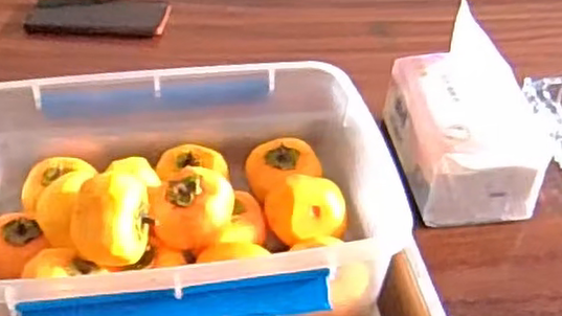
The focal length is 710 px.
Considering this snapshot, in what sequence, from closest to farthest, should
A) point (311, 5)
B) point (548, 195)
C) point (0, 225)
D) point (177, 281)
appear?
point (177, 281) < point (0, 225) < point (548, 195) < point (311, 5)

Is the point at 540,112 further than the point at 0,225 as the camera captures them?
Yes

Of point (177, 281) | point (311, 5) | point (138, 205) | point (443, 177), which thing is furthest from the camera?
point (311, 5)

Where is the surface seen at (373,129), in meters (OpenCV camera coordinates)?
(0.068, -0.021, 0.530)

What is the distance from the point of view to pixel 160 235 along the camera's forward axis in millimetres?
498

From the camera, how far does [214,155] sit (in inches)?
23.27

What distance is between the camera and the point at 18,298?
1.325ft

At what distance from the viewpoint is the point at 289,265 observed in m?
0.440

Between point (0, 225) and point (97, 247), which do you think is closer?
point (97, 247)

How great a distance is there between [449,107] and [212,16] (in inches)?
14.85

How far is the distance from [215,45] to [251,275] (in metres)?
0.443

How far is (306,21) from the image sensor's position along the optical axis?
35.51 inches

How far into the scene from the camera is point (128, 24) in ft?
2.737

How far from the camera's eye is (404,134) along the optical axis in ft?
2.127

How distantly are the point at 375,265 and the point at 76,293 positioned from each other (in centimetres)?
19.8

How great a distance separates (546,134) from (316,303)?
34.5 cm

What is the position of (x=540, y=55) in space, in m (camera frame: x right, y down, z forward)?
(0.325, -0.128, 0.898)

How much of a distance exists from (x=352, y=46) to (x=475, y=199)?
323 millimetres

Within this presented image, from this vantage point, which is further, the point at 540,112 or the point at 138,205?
the point at 540,112

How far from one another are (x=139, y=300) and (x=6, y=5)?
1.809ft

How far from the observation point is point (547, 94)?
70.2cm

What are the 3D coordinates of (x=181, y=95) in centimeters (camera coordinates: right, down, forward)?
(-8.3, -5.2, 58.9)

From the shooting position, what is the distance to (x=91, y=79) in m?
0.565
